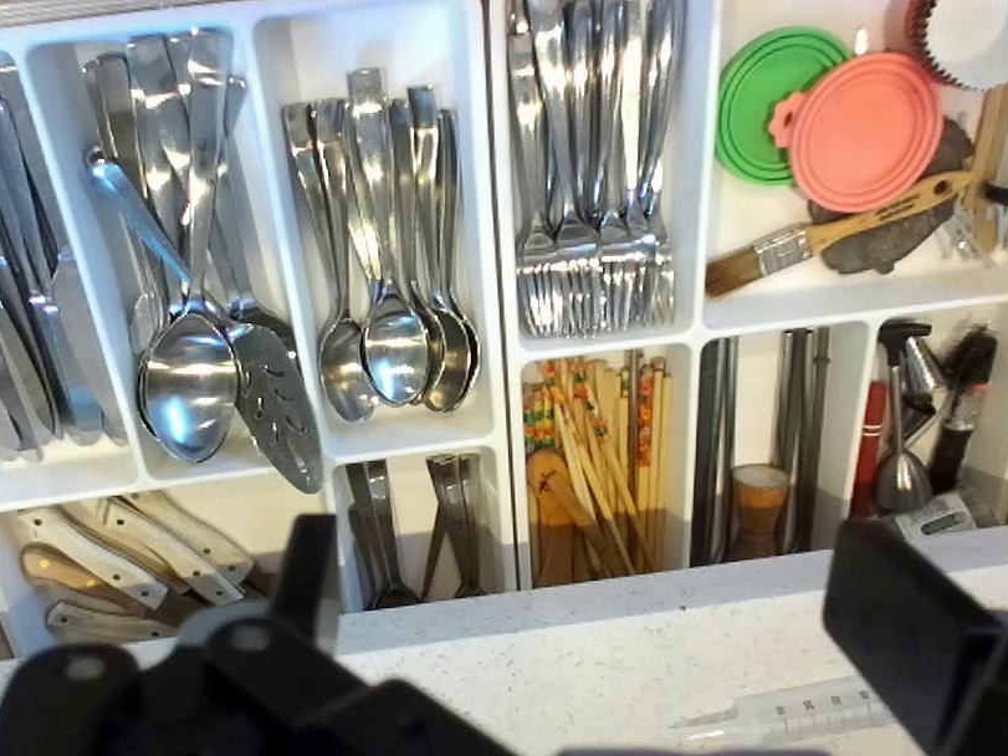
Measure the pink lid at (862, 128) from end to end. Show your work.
Real size: about 8.9 cm
Opposite edges: (829, 73), (901, 193)
Size in pixels = sqrt((901 - 829)^2 + (193 - 73)^2) = 140 px
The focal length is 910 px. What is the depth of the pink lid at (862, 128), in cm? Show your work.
Depth = focal length * real size / size in pixels = 910 * 8.9 / 140 = 57.9 cm
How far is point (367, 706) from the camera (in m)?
0.095
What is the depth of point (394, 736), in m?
0.090
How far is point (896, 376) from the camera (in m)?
0.649
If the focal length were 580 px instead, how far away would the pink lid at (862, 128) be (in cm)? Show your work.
Depth = focal length * real size / size in pixels = 580 * 8.9 / 140 = 36.9 cm
